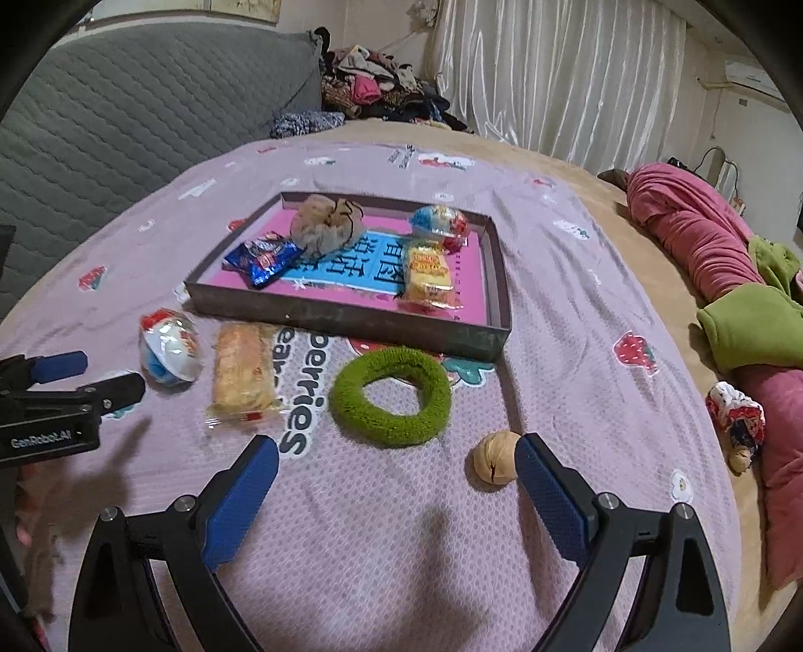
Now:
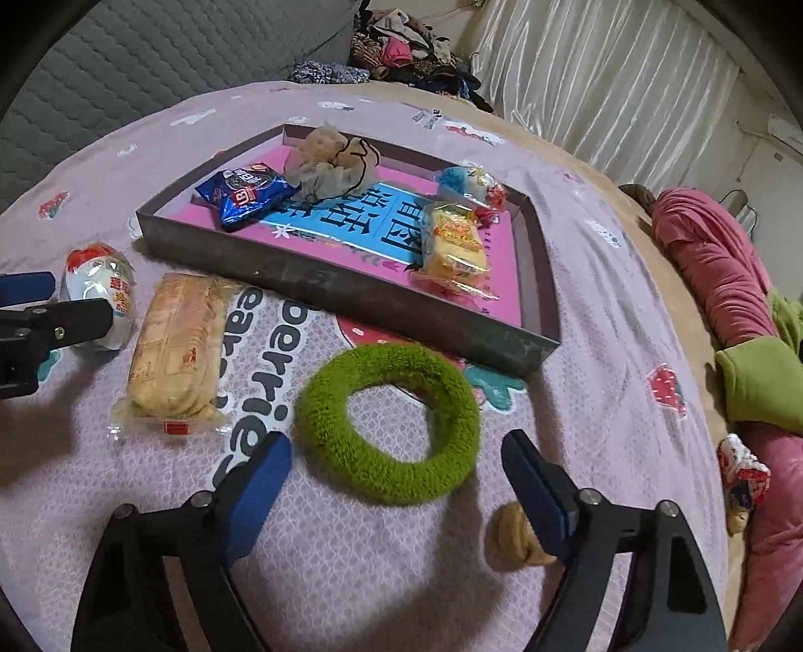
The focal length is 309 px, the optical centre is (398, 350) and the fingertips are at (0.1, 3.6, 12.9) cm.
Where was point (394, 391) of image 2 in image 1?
[393, 381]
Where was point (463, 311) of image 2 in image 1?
[439, 321]
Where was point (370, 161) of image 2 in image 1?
[356, 217]
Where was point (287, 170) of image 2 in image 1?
[293, 233]
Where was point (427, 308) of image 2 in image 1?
[412, 323]
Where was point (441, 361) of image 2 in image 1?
[421, 355]
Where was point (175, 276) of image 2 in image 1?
[229, 325]
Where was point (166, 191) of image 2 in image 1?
[203, 263]
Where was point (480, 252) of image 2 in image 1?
[446, 274]
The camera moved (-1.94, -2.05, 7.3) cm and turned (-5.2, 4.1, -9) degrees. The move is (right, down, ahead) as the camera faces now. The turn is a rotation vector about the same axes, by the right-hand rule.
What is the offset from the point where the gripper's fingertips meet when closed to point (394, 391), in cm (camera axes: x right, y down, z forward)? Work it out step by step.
In image 1: (393, 381)
Lens distortion: small
Corrected for the turn = (393, 381) rotated by (5.2, -4.1, 9) degrees = (368, 350)
Parallax in y = 350 - 391 = -41 px
Pixels from centre = 350 - 350 = 0 px
Depth = (focal length * move down - pixels from centre * move ahead) / parallax = (309 * (-2.05) - 0 * 7.3) / (-41) = (-633.45 - 0) / (-41) = -633.45 / (-41) = 15.5 cm
Right of the camera = (x - centre x) * depth / focal length = (394 - 398) * 15.5 / 309 = -0.2 cm
Down from the camera = (y - centre y) * depth / focal length = (391 - 350) * 15.5 / 309 = 2.1 cm
From the fingertips = (right, down, depth) - fingertips = (-0.2, 2.1, 15.5) - (0.1, 3.6, 12.9) = (-0.3, -1.5, 2.6) cm
Between the fingers? no
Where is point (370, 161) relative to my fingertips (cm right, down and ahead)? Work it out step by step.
In image 1: (356, 217)
Lens distortion: too large to triangulate
Depth by eye: about 24.3 cm
Right of the camera: about -2.6 cm
Down from the camera: about -17.2 cm
From the fingertips = (right, down, depth) - fingertips = (-2.6, -17.2, 24.3) - (0.1, 3.6, 12.9) = (-2.7, -20.8, 11.4) cm
Between the fingers? no
